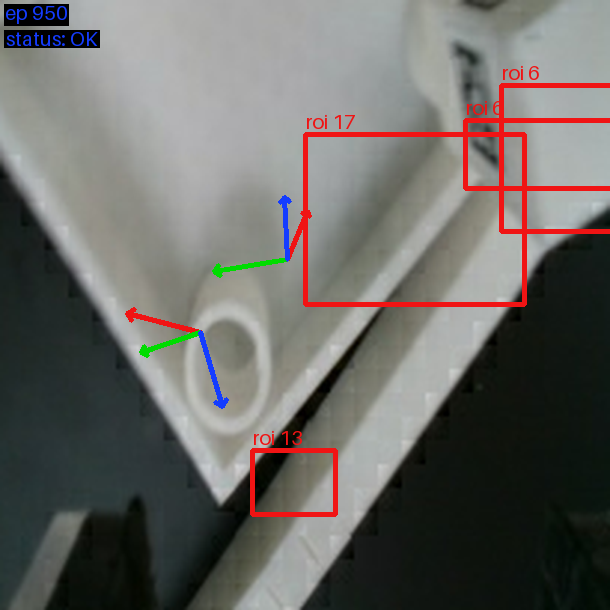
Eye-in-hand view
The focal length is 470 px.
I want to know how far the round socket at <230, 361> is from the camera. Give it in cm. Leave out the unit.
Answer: 20.4
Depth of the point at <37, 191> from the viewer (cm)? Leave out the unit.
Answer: 15.9
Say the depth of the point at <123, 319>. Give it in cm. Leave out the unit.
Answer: 17.2
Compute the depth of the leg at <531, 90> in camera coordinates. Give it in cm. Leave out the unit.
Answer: 10.4
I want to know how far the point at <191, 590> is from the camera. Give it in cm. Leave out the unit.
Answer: 24.1
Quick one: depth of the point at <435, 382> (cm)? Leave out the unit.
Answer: 19.0
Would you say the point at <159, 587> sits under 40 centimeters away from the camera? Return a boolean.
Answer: True
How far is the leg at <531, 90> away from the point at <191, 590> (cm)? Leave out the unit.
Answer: 20.5
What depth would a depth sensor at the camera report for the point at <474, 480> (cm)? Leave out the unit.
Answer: 24.1
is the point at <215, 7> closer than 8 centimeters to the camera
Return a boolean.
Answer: False
